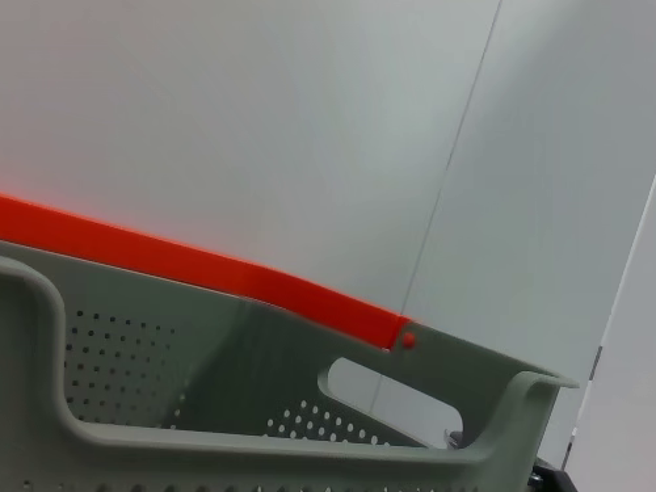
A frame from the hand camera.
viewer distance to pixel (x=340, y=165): 59 centimeters
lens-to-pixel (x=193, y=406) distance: 52 centimeters
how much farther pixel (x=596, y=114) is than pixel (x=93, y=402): 33 centimeters
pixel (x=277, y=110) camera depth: 54 centimeters
